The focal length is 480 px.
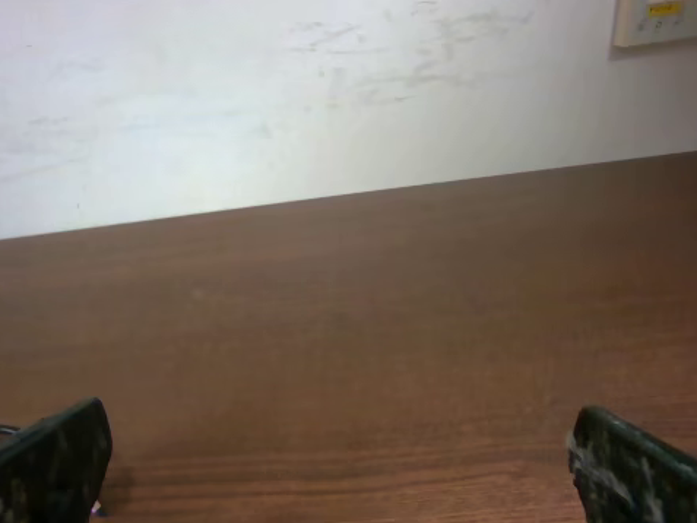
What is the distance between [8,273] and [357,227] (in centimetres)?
41.6

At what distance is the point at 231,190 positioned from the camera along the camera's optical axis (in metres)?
0.612

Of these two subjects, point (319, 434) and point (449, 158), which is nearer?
point (319, 434)

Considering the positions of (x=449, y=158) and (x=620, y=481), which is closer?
(x=620, y=481)

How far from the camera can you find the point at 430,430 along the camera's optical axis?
29.2 cm

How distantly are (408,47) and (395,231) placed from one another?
0.209 meters

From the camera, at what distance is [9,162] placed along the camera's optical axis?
1.918ft

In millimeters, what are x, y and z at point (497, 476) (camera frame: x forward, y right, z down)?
(260, 82, 118)

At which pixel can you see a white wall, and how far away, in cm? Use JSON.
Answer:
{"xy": [317, 86], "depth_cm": 55.1}

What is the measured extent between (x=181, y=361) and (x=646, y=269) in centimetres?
39.4

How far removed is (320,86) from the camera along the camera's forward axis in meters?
0.551

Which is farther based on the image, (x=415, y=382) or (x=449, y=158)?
(x=449, y=158)

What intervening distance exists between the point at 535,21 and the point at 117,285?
536 mm

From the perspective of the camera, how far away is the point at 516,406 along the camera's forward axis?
0.298m

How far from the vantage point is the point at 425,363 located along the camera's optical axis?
1.122 ft

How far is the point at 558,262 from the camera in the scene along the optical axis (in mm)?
429

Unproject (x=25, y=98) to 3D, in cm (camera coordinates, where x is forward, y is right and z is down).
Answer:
(54.7, -37.9, -19.1)

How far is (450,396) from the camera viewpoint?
313 millimetres
